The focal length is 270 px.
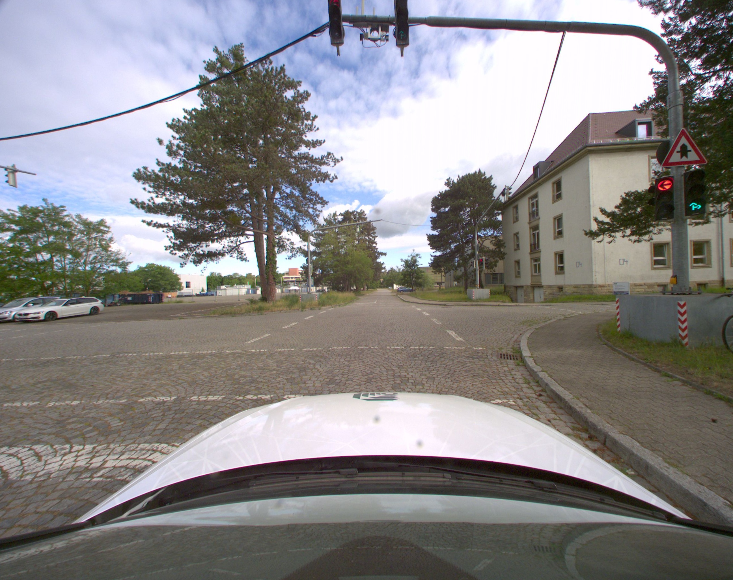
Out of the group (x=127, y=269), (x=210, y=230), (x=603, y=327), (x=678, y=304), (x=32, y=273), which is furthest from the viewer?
(x=127, y=269)

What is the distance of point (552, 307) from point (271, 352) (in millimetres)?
15199

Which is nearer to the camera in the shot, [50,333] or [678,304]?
[678,304]

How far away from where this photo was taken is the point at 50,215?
1014 inches

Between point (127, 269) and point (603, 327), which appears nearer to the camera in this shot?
point (603, 327)

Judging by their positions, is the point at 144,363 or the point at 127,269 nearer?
the point at 144,363

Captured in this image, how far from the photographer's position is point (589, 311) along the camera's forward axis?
519 inches

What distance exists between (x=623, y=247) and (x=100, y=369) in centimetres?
3107

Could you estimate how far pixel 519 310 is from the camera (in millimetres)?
14044

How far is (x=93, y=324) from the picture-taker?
15223 mm

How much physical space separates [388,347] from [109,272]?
125 feet

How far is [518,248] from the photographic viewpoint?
34766mm

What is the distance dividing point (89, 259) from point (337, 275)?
32856 mm

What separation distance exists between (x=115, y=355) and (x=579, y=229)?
30528 millimetres

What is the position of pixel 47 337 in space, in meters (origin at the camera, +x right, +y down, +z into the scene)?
(-12.81, 1.90, 10.84)

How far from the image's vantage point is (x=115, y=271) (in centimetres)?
3099

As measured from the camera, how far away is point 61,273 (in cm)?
2533

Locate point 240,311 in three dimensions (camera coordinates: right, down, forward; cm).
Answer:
(-867, 147, 1807)

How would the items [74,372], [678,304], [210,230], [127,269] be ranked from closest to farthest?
[678,304]
[74,372]
[210,230]
[127,269]

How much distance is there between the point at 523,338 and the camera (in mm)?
7156

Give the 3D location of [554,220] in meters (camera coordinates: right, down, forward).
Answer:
(18.14, -6.66, 27.23)

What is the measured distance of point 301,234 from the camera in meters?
26.4

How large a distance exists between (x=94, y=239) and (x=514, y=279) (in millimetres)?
48591
